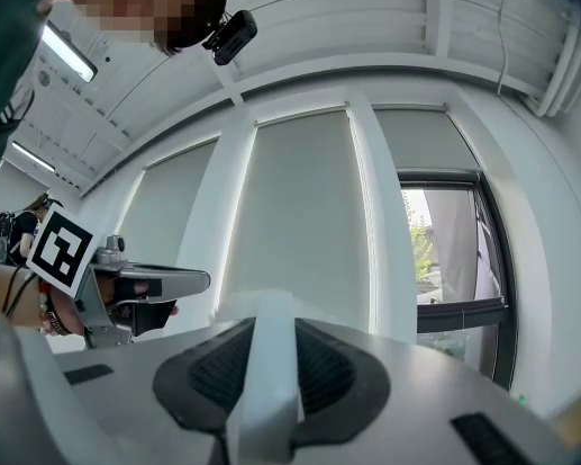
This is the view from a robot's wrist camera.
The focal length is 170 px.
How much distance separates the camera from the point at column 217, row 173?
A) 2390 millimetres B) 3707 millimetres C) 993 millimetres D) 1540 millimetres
C
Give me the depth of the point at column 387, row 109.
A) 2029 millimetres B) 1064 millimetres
B
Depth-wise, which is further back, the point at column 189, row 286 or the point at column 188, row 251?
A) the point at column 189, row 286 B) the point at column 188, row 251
B
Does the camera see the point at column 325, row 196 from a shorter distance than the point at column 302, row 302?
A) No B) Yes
A
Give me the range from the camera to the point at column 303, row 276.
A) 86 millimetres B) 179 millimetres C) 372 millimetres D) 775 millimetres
D
